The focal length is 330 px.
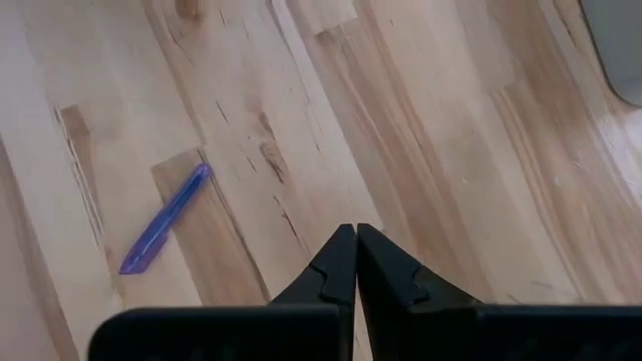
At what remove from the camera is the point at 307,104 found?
0.735 ft

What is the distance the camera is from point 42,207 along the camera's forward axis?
0.22 m

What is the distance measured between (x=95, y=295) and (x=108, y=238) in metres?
0.04

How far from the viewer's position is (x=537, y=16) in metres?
0.23

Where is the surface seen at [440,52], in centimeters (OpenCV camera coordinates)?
(8.0, -9.0, 22.7)

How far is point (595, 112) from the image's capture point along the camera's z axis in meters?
0.22

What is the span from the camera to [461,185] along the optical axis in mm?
218

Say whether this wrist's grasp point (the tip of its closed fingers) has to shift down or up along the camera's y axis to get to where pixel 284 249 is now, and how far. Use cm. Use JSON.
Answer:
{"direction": "down", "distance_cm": 2.6}

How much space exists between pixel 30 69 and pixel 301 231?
0.732ft

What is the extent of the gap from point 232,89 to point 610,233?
272mm

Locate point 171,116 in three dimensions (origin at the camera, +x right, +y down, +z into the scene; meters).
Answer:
(-0.107, -0.045, 0.224)

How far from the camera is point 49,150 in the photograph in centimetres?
22.3

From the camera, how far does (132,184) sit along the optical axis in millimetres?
220

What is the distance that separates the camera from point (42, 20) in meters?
0.23

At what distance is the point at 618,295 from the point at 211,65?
31.2cm

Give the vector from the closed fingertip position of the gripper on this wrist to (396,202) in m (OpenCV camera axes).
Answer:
(0.036, -0.005, 0.108)

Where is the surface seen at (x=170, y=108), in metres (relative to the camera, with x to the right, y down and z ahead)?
(-0.108, -0.050, 0.225)

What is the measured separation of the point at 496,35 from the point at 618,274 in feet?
0.59

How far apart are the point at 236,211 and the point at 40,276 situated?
0.451 feet

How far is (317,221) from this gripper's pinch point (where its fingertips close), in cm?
10.9

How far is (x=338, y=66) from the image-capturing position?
22.6cm

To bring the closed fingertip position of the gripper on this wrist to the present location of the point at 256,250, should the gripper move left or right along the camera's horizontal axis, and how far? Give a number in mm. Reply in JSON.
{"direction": "left", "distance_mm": 57}
